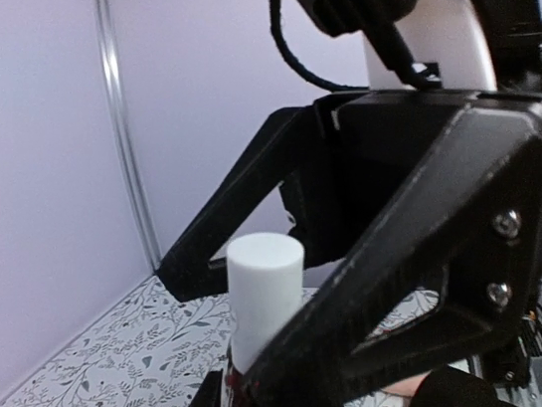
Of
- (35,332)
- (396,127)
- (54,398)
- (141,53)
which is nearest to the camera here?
(396,127)

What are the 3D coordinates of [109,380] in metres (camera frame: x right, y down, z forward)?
(-0.264, 0.290, 0.462)

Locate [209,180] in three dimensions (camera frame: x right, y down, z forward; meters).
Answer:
(-0.136, -0.051, 0.741)

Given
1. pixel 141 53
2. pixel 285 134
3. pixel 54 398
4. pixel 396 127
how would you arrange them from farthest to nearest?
pixel 141 53 > pixel 54 398 > pixel 285 134 > pixel 396 127

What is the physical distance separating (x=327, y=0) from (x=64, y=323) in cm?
73.7

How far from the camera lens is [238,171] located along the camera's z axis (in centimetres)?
11.4

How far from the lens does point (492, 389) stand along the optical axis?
30.3 centimetres

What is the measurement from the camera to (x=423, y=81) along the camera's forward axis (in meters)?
0.098

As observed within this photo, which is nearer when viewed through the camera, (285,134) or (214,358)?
(285,134)

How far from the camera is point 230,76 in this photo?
0.648 meters

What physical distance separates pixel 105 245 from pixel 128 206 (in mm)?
124

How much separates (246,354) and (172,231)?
793 millimetres

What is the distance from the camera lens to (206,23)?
627 millimetres

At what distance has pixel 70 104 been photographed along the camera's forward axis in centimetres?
62.7

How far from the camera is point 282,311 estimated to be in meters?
0.064

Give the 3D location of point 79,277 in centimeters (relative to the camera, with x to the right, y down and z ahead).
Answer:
(-41.3, 15.6, 63.8)

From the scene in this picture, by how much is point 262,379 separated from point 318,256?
8.3 cm

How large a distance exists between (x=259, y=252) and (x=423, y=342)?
1.68 inches

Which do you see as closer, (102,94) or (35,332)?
(35,332)

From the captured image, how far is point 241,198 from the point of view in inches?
4.42

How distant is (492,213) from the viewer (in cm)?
5.5

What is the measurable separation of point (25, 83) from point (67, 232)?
32.0cm

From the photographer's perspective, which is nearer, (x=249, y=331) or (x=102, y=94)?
(x=249, y=331)
